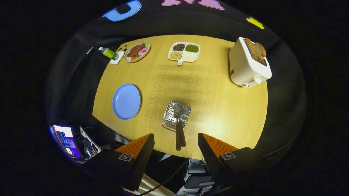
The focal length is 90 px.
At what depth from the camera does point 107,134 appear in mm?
1054

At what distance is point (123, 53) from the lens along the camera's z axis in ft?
1.675

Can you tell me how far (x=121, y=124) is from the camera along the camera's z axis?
1.415 feet

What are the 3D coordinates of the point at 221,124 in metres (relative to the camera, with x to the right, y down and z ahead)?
(0.179, 0.108, 0.321)

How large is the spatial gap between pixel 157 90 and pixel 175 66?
0.159 m

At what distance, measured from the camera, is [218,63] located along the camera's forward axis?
13.98 inches

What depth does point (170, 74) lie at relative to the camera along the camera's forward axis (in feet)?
1.322

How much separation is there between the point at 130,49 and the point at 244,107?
81.1 centimetres

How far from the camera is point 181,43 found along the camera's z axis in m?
0.418

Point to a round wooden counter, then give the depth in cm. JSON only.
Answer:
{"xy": [218, 109], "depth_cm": 33.2}

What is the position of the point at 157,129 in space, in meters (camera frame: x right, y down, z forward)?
(-0.088, 0.147, 0.380)

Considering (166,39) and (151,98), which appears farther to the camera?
(166,39)

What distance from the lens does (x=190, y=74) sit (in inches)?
14.89

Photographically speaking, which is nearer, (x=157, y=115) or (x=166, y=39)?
(x=157, y=115)

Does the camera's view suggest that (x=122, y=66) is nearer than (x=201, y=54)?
No

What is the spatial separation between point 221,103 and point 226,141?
0.630ft

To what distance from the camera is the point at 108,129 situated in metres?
1.051

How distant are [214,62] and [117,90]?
54.0 centimetres
